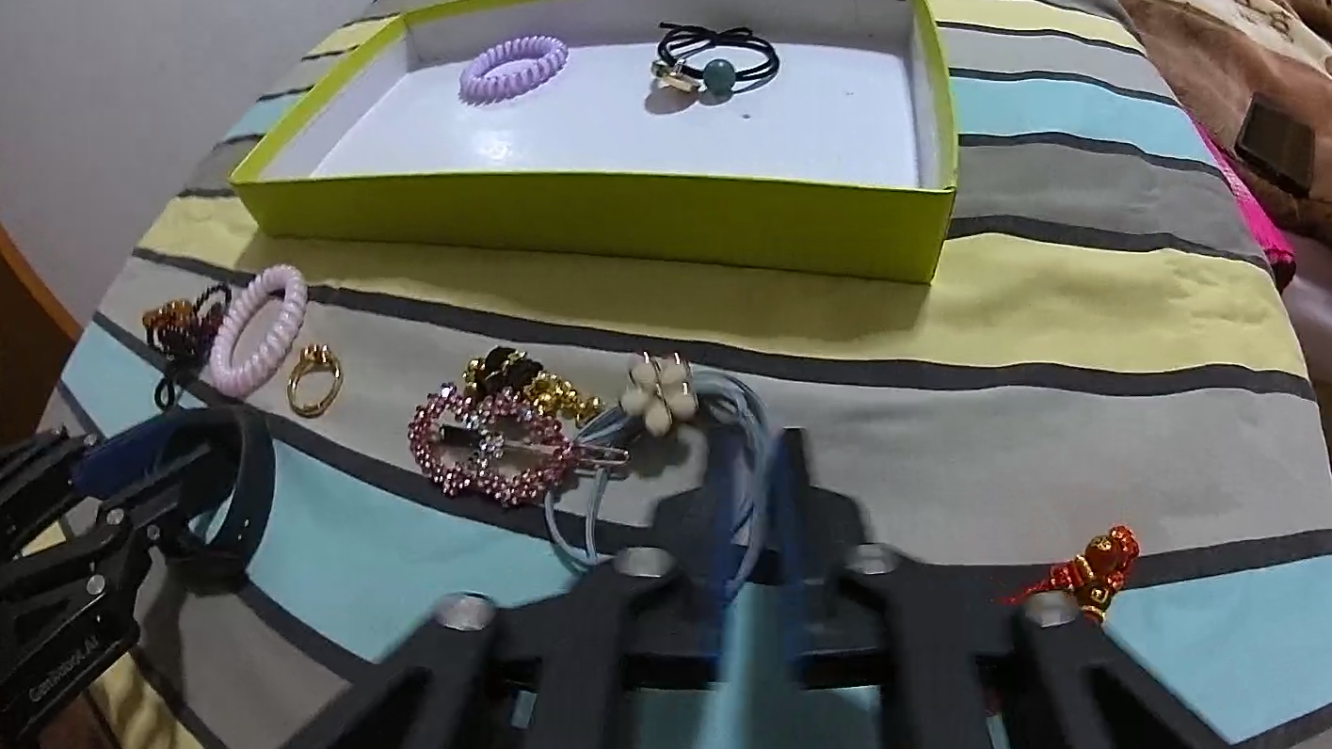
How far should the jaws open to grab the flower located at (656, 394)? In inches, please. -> Roughly 0.7in.
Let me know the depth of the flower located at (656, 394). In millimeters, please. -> Its depth is about 123mm.
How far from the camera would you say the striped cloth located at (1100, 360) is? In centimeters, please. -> It's 13.2cm away.
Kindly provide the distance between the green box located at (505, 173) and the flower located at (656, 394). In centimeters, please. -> About 7.3cm, straight-line.
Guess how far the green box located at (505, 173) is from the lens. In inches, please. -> The camera is 5.6in from the green box located at (505, 173).
